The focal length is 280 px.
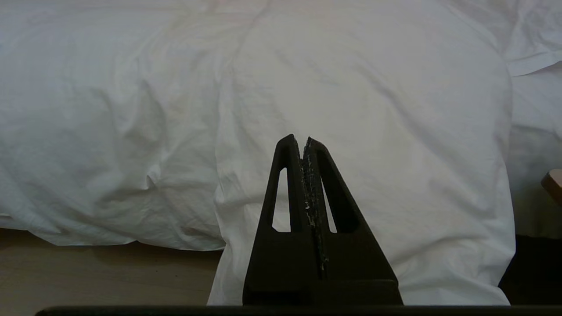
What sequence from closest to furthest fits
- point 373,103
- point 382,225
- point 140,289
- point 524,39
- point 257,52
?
point 382,225
point 373,103
point 257,52
point 524,39
point 140,289

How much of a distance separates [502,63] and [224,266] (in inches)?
18.41

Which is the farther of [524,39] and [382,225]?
[524,39]

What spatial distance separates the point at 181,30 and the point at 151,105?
15.7 cm

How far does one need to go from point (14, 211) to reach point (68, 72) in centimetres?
30.3

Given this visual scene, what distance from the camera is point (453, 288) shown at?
301mm

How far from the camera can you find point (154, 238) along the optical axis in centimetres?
55.1

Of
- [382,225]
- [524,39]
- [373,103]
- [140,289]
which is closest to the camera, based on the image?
[382,225]

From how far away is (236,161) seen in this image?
37.5cm

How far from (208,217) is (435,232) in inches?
12.75

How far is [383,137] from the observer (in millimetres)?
332

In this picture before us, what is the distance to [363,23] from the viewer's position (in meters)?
0.411

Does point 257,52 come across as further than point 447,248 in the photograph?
Yes

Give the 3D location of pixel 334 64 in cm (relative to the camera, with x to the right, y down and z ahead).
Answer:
(6.8, -12.5, 37.1)

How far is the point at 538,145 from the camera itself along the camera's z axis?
0.400 meters

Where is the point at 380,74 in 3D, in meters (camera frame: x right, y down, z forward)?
(0.123, -0.107, 0.356)

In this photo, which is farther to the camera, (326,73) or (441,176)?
(326,73)

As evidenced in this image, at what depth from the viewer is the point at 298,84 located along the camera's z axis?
36.7 cm

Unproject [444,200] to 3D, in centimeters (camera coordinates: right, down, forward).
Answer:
(18.2, 4.7, 31.6)

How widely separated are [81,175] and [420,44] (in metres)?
0.566

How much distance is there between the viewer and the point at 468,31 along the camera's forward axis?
38.4 cm

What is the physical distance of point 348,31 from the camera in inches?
15.75

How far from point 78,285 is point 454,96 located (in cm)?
95.8
